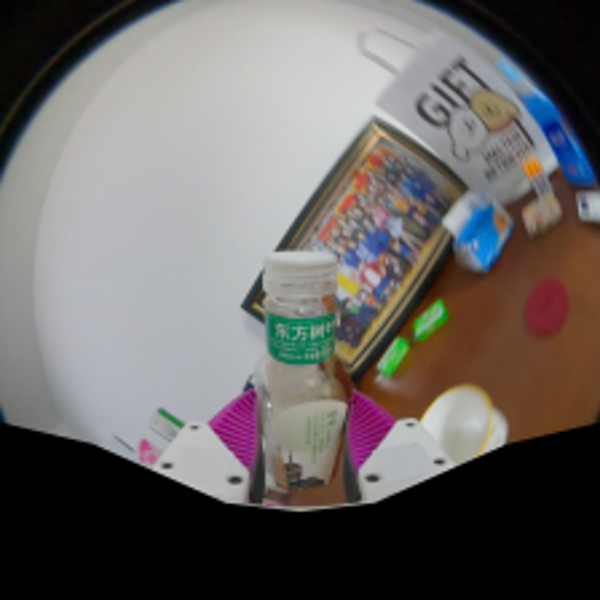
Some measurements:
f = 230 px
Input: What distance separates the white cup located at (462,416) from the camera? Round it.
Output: It's 20 centimeters away.
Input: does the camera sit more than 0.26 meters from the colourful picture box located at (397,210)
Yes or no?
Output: yes
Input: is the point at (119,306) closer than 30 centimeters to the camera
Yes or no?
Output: no
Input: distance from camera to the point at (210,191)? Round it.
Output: Its depth is about 55 centimeters.
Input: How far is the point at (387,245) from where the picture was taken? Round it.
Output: 50 centimeters or so.
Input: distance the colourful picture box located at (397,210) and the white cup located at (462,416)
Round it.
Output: It comes to 45 centimeters.
